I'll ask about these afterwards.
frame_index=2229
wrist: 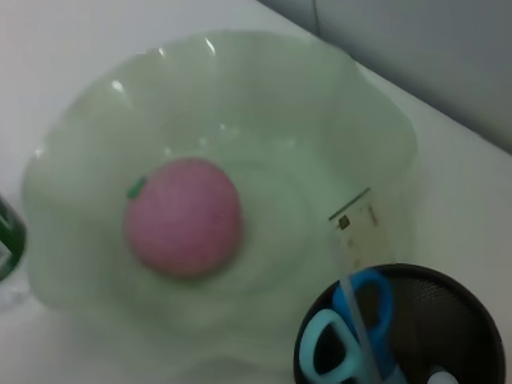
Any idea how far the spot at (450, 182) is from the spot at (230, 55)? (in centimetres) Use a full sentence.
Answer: Taking depth into account, the spot at (450, 182) and the spot at (230, 55) are 15.4cm apart.
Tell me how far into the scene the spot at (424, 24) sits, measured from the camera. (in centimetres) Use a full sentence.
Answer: From where the picture was taken, the spot at (424, 24) is about 45.4cm away.
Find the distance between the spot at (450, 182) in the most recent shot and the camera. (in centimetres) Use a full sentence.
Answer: The camera is separated from the spot at (450, 182) in the most recent shot by 46.0cm.
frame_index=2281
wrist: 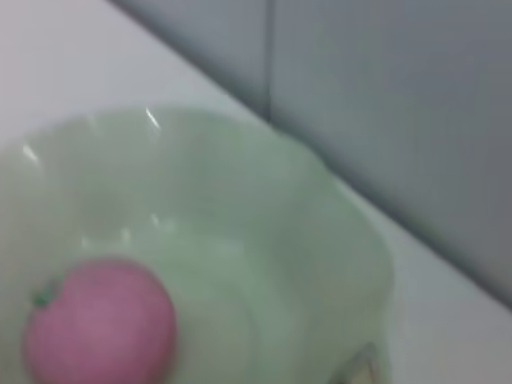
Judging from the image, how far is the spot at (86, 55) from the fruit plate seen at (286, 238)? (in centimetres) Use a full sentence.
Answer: The direct distance between the spot at (86, 55) and the fruit plate seen at (286, 238) works out to 19.4cm.
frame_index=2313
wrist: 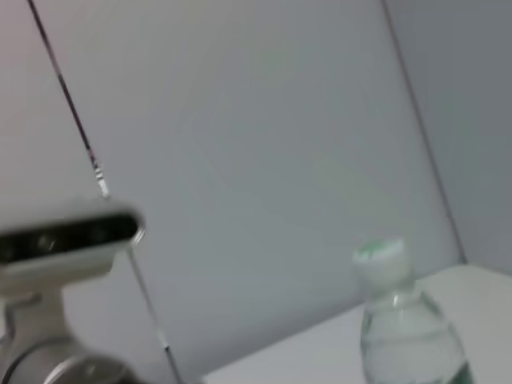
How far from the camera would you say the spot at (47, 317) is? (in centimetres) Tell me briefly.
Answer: The camera depth at the spot at (47, 317) is 39.3cm.
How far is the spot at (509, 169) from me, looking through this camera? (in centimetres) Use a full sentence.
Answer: From the viewpoint of this photo, the spot at (509, 169) is 73.9cm away.
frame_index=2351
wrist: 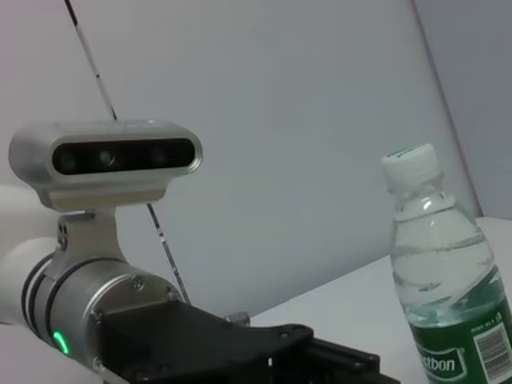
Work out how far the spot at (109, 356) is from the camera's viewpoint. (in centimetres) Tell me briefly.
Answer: The depth of the spot at (109, 356) is 36.2cm.
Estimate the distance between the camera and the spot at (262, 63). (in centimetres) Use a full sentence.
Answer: Judging by eye, the spot at (262, 63) is 82.9cm from the camera.
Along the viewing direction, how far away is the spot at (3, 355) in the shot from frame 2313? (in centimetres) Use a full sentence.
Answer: The camera sees the spot at (3, 355) in the shot from frame 2313 at a depth of 38.6cm.
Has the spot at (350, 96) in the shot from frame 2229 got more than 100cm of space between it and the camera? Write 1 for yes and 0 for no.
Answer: 0
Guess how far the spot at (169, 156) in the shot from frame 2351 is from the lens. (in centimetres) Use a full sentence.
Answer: The z-distance from the camera to the spot at (169, 156) in the shot from frame 2351 is 39.8cm.
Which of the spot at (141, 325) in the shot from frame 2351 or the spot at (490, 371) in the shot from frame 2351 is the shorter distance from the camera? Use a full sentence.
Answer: Weighing the spot at (141, 325) in the shot from frame 2351 against the spot at (490, 371) in the shot from frame 2351 for camera distance, the nearer is the spot at (141, 325) in the shot from frame 2351.
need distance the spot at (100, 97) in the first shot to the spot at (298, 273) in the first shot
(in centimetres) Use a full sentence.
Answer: Between the spot at (100, 97) in the first shot and the spot at (298, 273) in the first shot, the distance is 15.7cm.
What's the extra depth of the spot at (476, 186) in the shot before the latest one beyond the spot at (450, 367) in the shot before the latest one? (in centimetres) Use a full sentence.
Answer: From the camera, the spot at (476, 186) in the shot before the latest one is more distant than the spot at (450, 367) in the shot before the latest one by 38.8cm.
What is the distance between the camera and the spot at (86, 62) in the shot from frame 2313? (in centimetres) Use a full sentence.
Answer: The camera's distance to the spot at (86, 62) in the shot from frame 2313 comes out to 78.1cm.
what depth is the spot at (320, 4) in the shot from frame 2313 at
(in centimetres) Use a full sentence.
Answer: In camera coordinates, the spot at (320, 4) in the shot from frame 2313 has a depth of 83.2cm.
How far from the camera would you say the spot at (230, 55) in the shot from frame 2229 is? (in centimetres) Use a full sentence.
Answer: The distance from the camera to the spot at (230, 55) in the shot from frame 2229 is 47.8cm.
